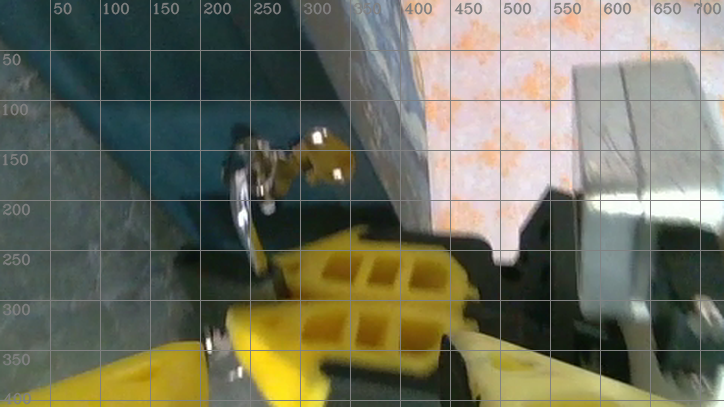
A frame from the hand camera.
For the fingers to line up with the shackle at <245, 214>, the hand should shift 2.1 centimetres to the left.
